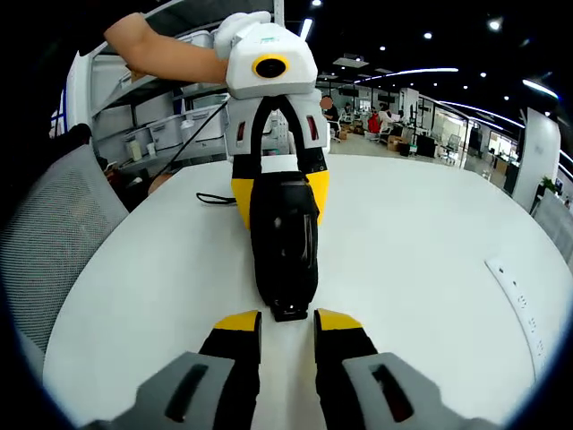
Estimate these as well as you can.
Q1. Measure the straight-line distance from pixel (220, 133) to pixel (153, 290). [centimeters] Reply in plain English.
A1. I get 120.7 centimetres.

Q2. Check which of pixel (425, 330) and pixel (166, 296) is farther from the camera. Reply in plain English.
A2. Pixel (166, 296) is further away.

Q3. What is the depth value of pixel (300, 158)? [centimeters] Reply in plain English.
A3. The camera is 16.1 centimetres from pixel (300, 158).

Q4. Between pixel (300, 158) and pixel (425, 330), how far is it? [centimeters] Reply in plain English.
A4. Around 18.1 centimetres, point to point.

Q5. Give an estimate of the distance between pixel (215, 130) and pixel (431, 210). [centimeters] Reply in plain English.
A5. Somewhere around 124.0 centimetres.

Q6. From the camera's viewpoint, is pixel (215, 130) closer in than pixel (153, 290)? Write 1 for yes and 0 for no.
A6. 0

